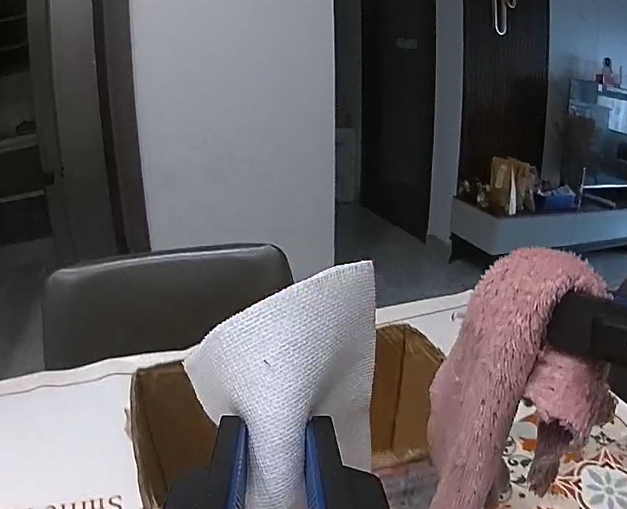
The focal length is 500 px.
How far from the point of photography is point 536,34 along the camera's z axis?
251.4 centimetres

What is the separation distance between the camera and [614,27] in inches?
107.35

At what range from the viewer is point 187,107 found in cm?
131.7

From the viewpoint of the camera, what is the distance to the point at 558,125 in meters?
2.803

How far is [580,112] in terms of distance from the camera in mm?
2771

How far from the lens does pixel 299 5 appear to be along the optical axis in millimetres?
1321

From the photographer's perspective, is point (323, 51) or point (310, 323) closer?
point (310, 323)

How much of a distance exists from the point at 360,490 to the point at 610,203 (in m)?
3.307

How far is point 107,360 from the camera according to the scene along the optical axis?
0.608 meters

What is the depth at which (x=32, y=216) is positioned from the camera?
2.933 metres

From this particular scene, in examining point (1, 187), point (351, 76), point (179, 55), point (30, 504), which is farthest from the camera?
point (351, 76)

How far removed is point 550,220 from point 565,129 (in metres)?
0.638

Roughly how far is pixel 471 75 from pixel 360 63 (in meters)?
1.286

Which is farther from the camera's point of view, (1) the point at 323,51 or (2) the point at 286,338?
(1) the point at 323,51

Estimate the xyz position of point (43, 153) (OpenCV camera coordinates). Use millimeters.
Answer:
(-876, -352, 1433)

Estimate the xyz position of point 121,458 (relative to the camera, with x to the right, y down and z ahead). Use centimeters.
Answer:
(-19.7, 20.8, 45.1)

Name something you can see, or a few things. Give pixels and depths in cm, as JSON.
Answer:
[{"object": "box", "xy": [410, 395], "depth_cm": 42.0}, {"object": "white woven cloth", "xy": [297, 355], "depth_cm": 10.9}, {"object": "pink towel", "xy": [498, 371], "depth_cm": 15.2}]

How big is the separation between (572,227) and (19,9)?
3711 mm
